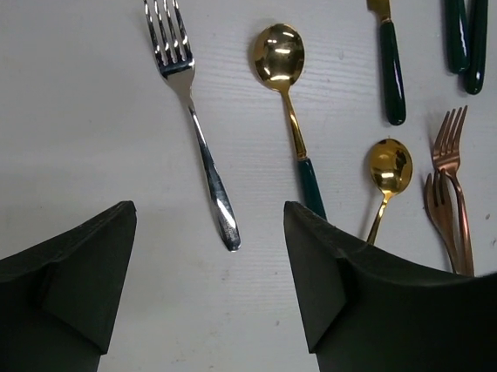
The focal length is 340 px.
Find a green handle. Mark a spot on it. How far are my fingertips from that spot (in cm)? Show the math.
Where the fingertips would meet: at (207, 208), depth ≈ 14.9 cm
Green handle: at (395, 104), depth ≈ 27.3 cm
Ahead = object depth − fingertip depth = 27.3 − 14.9 = 12.4 cm
Right of the fingertips ≈ 14.7 cm
Down from the fingertips ≈ -7.0 cm
Total distance = √(ahead² + right² + down²) = √(12.4² + 14.7² + (-7.0)²) = 20.5 cm
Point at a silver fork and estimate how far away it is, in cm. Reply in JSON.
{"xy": [174, 59], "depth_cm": 24.4}
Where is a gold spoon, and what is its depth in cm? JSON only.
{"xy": [391, 168], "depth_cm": 28.0}
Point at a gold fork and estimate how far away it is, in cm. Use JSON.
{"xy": [445, 155], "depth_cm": 29.4}
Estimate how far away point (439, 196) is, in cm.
29.8
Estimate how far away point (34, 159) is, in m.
0.237
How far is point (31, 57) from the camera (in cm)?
22.9
